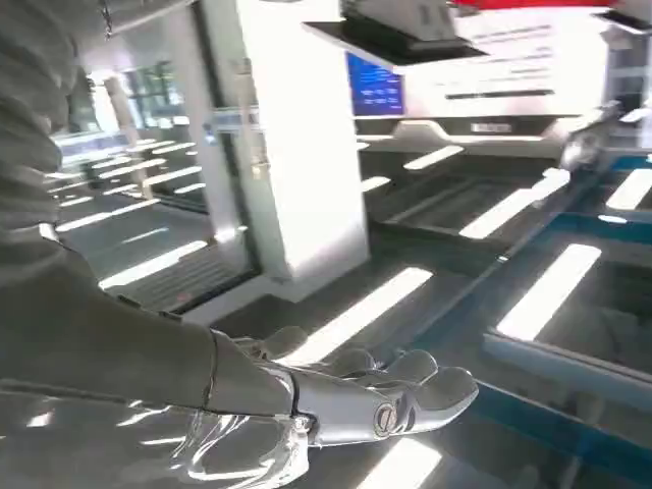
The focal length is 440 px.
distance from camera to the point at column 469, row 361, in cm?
It's about 243.9 cm away.
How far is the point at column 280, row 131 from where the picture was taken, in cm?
Depth: 321.6 cm.
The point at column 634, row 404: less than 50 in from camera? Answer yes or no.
no
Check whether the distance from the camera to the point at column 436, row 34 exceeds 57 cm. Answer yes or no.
yes
